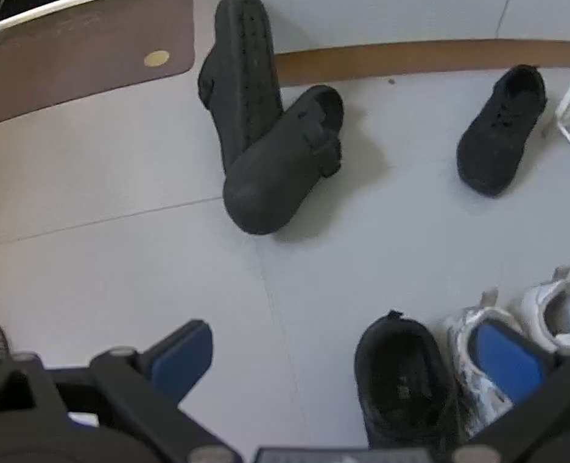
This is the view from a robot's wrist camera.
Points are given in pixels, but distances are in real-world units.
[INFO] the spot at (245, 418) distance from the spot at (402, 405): 19.5 centimetres
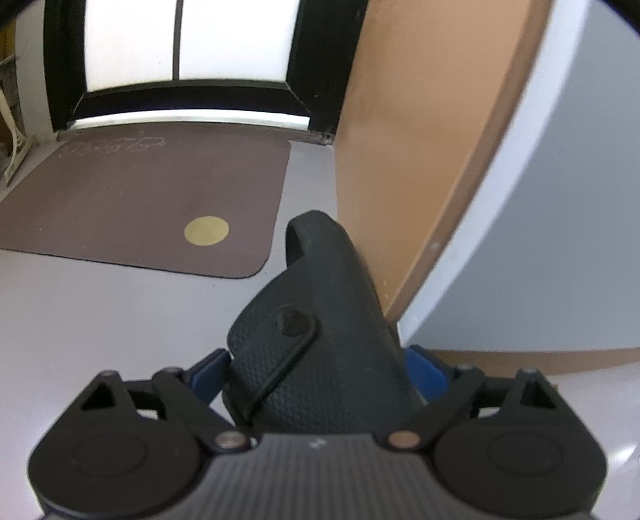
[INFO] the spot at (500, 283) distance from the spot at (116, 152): 60.3 centimetres
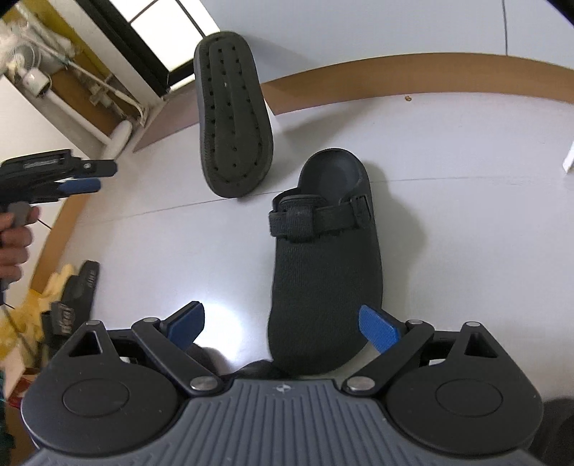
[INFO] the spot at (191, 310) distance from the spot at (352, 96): 51.1 centimetres
